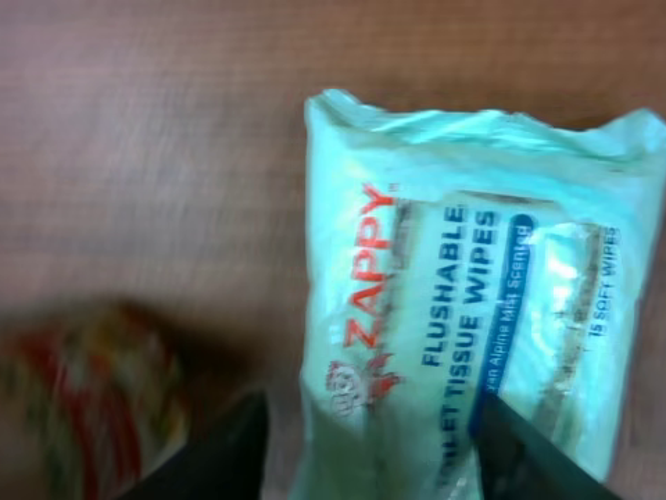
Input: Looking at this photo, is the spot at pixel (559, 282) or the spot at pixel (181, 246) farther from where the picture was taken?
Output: the spot at pixel (181, 246)
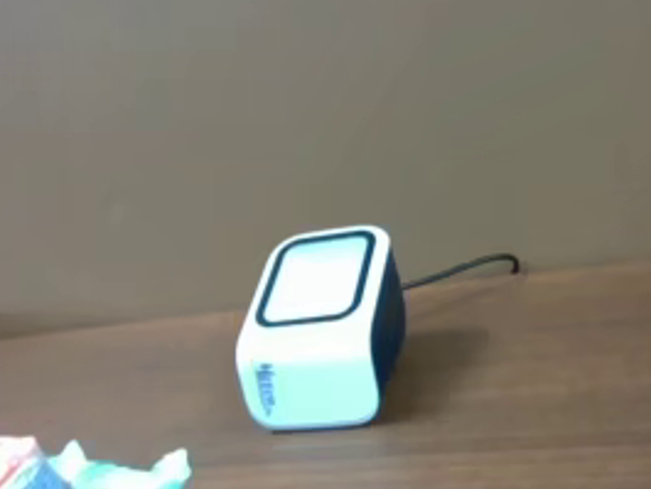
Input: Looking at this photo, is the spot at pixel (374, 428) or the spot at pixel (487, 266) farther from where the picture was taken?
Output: the spot at pixel (487, 266)
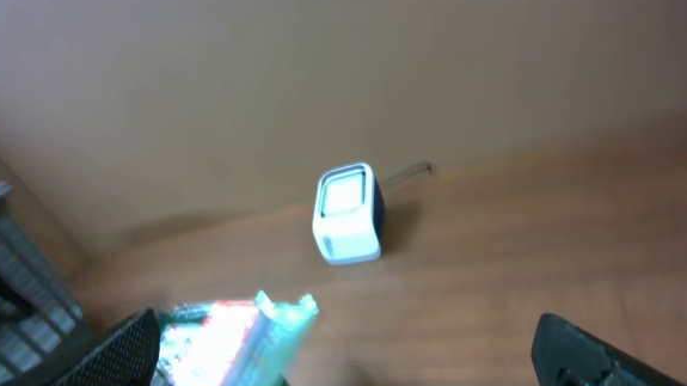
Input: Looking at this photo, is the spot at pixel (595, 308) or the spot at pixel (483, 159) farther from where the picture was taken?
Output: the spot at pixel (483, 159)
